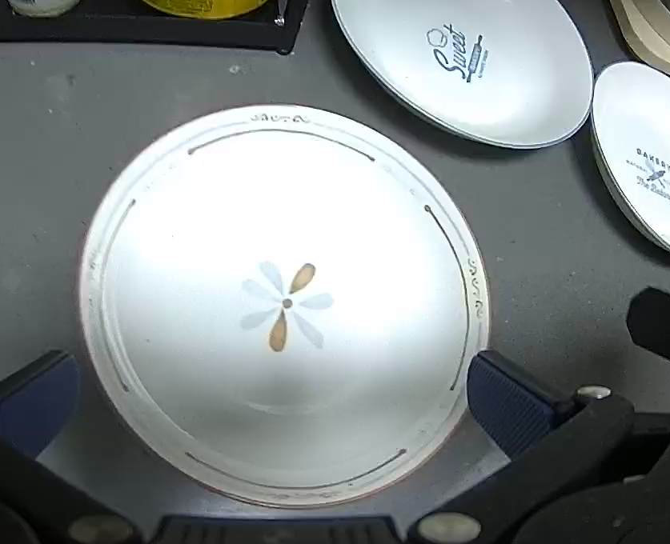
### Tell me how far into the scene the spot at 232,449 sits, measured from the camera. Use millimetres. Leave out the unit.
248

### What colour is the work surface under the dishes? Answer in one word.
Grey

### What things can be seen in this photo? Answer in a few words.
Plates or dishes, a black tray, gripper fingers

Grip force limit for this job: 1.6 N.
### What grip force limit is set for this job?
The grip force limit is 1.6 N.

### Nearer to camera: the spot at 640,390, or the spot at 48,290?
spot at 48,290

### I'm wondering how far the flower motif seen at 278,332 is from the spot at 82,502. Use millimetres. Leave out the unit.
224

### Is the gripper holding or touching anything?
The gripper's fingers are open on either side of the large round plate, and the right one looks to be at or near its rim, but it isn't clearly gripping it.

